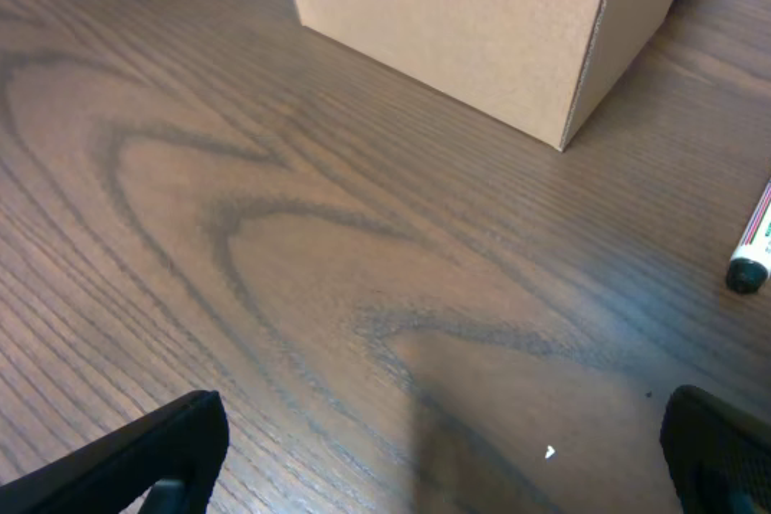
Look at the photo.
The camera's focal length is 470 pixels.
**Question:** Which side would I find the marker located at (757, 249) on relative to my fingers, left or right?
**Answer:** Right, that's it.

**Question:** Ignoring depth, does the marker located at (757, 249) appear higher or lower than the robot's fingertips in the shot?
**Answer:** The marker located at (757, 249) is higher in the shot.

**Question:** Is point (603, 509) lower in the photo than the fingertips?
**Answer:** Yes.

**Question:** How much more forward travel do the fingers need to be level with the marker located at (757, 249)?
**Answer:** 10.5 cm along the approach axis.

